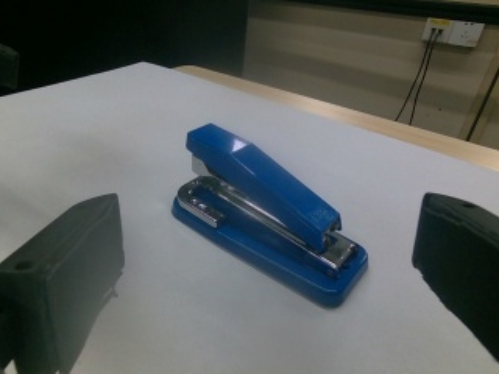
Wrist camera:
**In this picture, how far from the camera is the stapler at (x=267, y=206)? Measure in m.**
0.199

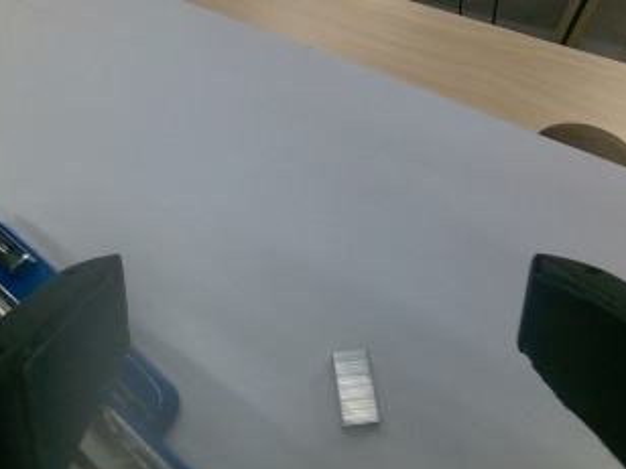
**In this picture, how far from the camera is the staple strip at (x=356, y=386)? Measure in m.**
0.145

